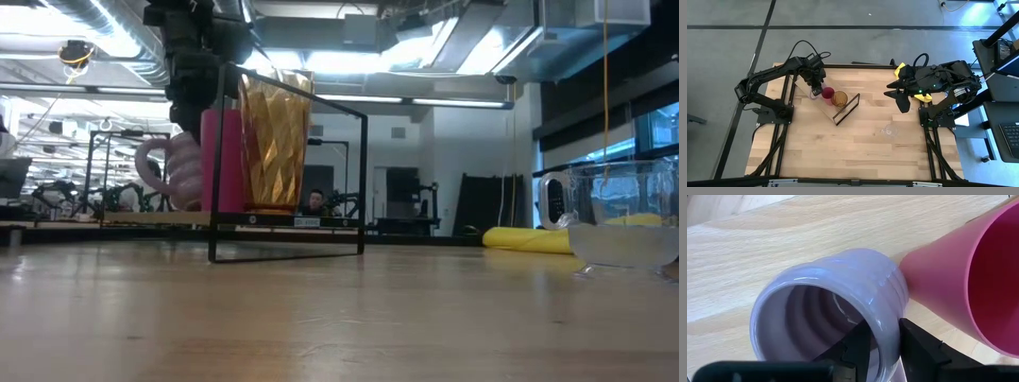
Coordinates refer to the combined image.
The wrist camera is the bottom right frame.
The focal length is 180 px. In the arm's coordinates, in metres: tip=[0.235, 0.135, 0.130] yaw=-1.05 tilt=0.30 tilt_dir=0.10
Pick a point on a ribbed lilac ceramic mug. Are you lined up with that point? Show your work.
Ribbed lilac ceramic mug: at (827, 318)
Going straight down, the gripper lands at: (885, 326)
Error right in the image ≈ -0.039 m
Error up in the image ≈ -0.003 m
Image right, in the arm's axes = (cos(yaw), sin(yaw)) = (cos(-1.05), sin(-1.05)) = (0.498, -0.867)
Image up, in the arm's axes = (-sin(yaw), cos(yaw)) = (0.867, 0.498)
Move = error right × image right + error up × image up = -0.039 × (0.498, -0.867) + (-0.003) × (0.867, 0.498) = (-0.022, 0.032) m
Goal = tip + move = (0.235, 0.135) + (-0.022, 0.032) = (0.213, 0.167) m
Distance to move = √((-0.022)² + 0.032²) = 0.039 m
Lined up (within 0.02 m)? 0.039 ≥ 0.02, so no
